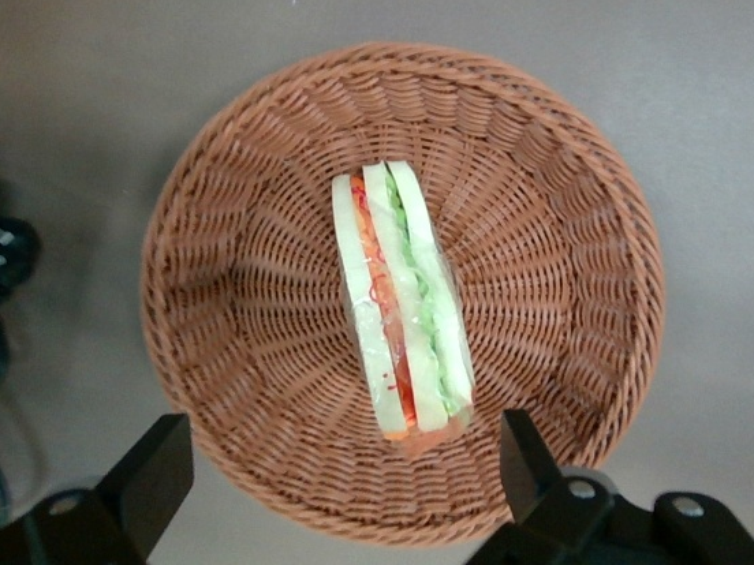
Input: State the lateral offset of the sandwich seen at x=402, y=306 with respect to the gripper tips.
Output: right by 0.2 inches
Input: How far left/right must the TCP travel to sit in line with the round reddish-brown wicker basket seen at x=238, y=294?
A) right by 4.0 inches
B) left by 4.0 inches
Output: B)
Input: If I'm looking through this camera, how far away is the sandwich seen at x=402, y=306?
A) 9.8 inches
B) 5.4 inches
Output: A)
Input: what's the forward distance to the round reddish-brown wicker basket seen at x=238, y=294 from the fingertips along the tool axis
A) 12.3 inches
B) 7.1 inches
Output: B)
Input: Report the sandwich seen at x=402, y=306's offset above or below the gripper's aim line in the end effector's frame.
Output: up by 0.4 inches
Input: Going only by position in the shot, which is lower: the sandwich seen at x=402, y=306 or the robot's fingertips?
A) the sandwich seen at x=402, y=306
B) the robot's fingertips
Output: B)
